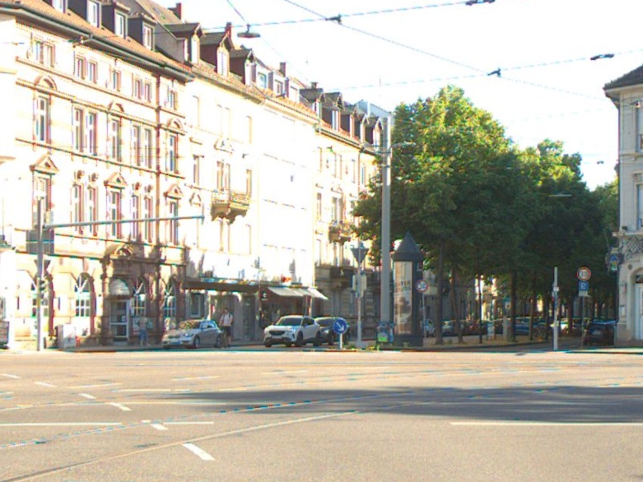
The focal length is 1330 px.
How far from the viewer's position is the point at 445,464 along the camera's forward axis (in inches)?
487

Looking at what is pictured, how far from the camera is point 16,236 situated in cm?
6002

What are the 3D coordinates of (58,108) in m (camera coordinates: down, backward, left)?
(-5.92, -63.98, 12.36)

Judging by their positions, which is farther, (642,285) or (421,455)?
(642,285)

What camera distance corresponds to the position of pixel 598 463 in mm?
12694

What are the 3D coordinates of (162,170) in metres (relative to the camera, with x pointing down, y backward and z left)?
(-3.68, -74.30, 8.73)

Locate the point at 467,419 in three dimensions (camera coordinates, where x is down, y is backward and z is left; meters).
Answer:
(2.21, -17.11, -1.89)

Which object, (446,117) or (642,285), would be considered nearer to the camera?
(642,285)

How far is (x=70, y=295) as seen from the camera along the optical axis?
6428 centimetres

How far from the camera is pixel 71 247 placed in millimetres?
64745

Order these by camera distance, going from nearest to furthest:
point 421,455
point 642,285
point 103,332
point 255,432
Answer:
point 421,455, point 255,432, point 642,285, point 103,332

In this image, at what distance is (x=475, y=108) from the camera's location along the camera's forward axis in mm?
69996

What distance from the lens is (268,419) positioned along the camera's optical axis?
16694 millimetres

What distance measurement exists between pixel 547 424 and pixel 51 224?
44.8 m

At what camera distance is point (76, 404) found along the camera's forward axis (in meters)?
19.2

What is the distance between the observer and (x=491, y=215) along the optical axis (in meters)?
68.8

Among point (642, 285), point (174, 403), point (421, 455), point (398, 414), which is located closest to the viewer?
point (421, 455)

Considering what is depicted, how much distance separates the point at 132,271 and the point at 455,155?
1803 centimetres

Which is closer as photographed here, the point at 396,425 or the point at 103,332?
the point at 396,425

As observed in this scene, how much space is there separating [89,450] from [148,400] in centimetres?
687

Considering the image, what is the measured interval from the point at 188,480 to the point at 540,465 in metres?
3.44

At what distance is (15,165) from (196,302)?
21578 mm

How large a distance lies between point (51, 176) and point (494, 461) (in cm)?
5266
